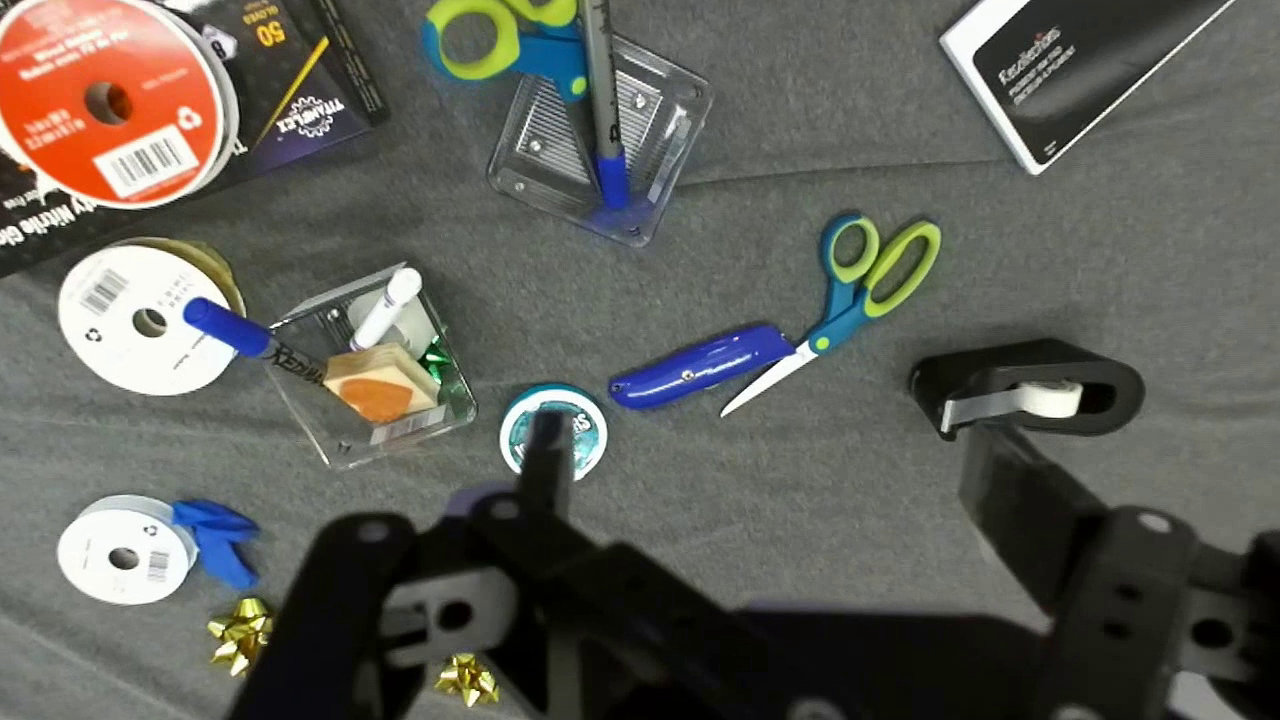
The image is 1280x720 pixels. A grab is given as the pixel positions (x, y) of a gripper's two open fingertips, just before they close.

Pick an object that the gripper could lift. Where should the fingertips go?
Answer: [[1023, 440], [1042, 336]]

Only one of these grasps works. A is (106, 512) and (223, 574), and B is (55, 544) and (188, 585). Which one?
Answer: B

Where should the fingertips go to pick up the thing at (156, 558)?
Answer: [[165, 488], [193, 585]]

